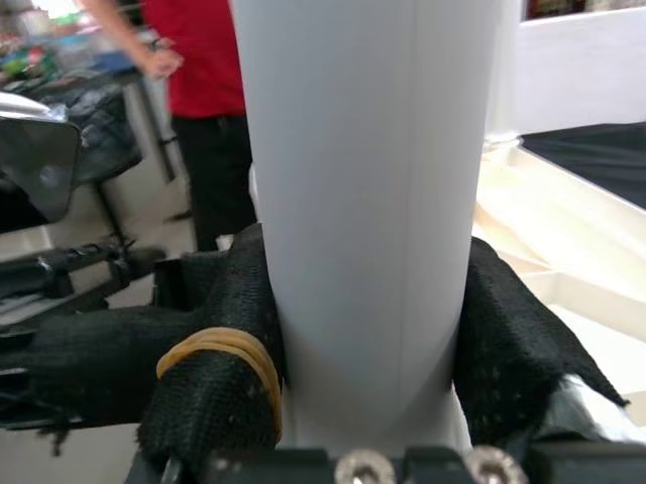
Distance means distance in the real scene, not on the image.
- What's the distance between the point at x=441, y=365 and the point at x=454, y=438? Reply in plain English.
- Straight-line distance, the point at x=441, y=365 to the point at x=454, y=438: 0.8 inches.
- Looking at this photo, what's the depth of the point at x=399, y=241? Use a full sentence.
- The camera is separated from the point at x=399, y=241 by 2.3 inches.
- distance from camera to the point at x=293, y=128? Use a full sentence.
- In camera coordinates, the point at x=293, y=128 has a depth of 2.2 inches.
- Need depth of the point at x=478, y=135 from the camera. Use a full sentence.
- The camera is separated from the point at x=478, y=135 by 2.4 inches.
